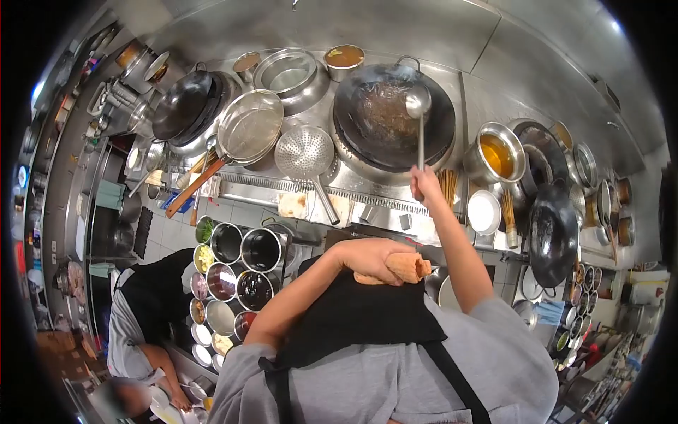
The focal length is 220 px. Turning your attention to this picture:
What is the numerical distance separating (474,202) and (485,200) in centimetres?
6.4

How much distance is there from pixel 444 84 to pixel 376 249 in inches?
42.09

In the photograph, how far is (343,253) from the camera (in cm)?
37.5

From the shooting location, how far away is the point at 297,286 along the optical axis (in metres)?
0.371

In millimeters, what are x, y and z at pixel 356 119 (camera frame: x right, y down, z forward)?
(43, -360, 745)

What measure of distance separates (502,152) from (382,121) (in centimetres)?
52.7

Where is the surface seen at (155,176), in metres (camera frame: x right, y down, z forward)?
(-1.150, -0.246, 0.928)

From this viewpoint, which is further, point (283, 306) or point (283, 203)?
point (283, 203)

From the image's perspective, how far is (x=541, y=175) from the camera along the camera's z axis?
33.79 inches

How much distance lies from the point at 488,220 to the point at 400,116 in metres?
0.549

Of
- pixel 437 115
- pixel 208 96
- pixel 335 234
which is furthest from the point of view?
pixel 335 234

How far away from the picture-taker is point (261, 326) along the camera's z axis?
342 mm

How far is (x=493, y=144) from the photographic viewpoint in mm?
696

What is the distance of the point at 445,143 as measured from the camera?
2.491ft

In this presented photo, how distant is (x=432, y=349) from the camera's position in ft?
0.647

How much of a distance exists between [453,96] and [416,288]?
1.047 metres

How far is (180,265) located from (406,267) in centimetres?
224.0

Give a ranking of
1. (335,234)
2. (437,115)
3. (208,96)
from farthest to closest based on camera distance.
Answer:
(335,234) → (208,96) → (437,115)

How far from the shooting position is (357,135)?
691mm

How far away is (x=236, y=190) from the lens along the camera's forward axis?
882 millimetres

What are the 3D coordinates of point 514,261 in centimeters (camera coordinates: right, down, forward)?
(143.2, 37.6, 138.1)
